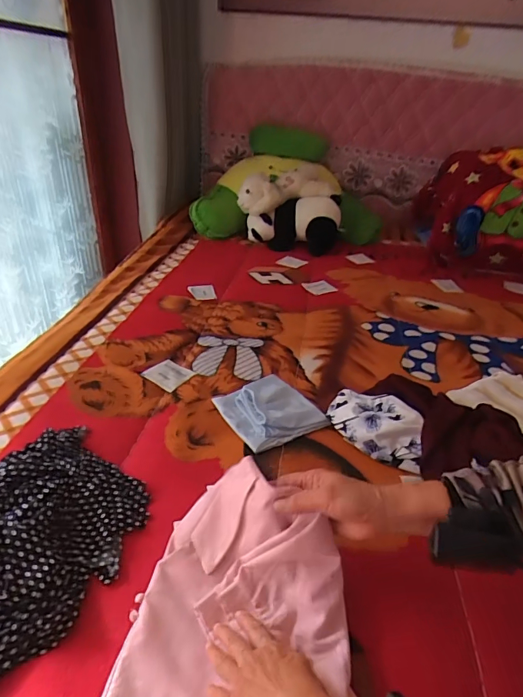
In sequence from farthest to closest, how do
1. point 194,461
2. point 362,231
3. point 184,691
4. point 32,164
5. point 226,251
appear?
point 362,231 > point 226,251 > point 32,164 > point 194,461 > point 184,691

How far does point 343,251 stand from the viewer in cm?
144.2

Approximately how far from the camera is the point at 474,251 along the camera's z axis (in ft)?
4.465

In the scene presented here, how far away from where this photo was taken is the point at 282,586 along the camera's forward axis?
1.528 ft

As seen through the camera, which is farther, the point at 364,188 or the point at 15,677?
the point at 364,188

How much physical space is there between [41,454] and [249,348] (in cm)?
44.7

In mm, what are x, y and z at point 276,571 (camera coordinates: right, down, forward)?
(16, 241, 469)

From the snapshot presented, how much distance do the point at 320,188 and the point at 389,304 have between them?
1.769 ft

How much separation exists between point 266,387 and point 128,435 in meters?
0.252

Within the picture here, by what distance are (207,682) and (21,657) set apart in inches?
7.18

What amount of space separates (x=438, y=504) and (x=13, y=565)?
0.435 m

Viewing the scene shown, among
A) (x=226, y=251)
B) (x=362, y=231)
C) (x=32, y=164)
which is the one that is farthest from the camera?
(x=362, y=231)

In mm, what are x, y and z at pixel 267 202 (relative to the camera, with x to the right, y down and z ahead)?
(18, -464, 1377)

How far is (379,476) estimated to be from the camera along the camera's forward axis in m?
0.653

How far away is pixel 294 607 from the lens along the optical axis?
457 mm

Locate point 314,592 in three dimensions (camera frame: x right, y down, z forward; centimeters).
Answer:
(5.4, 25.2, 44.7)

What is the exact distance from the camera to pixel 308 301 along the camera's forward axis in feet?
3.746

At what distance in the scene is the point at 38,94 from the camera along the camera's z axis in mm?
1066

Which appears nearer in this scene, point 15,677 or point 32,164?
point 15,677

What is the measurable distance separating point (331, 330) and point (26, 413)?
0.641 m

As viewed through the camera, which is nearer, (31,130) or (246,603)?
(246,603)

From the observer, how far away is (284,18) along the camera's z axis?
57.54 inches

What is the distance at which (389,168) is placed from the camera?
1.624 metres
